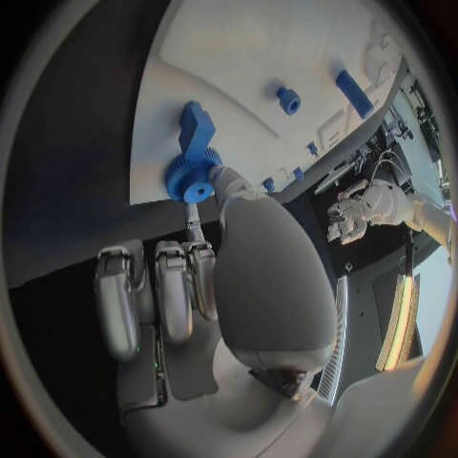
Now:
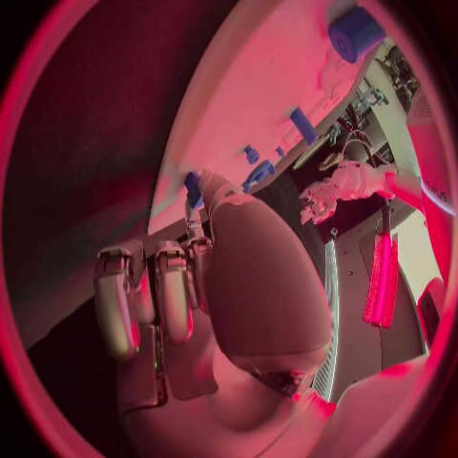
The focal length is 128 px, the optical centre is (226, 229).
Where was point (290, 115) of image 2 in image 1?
[337, 77]
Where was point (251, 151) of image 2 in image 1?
[286, 93]
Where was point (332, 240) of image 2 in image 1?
[345, 276]
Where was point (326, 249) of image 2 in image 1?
[339, 283]
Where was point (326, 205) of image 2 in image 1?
[356, 225]
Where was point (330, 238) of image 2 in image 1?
[344, 273]
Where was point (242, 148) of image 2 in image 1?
[274, 90]
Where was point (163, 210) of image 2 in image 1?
[150, 166]
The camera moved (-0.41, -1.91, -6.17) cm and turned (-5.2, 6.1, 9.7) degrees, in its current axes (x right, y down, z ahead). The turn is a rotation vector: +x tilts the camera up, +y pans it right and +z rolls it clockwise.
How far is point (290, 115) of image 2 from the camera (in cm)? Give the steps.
Match in image 1: (337, 77)
Lens distortion: too large to triangulate
Depth ≈ 11.5 cm
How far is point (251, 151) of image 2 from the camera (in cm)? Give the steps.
Match in image 1: (286, 93)
Lens distortion: too large to triangulate
Depth ≈ 11.8 cm
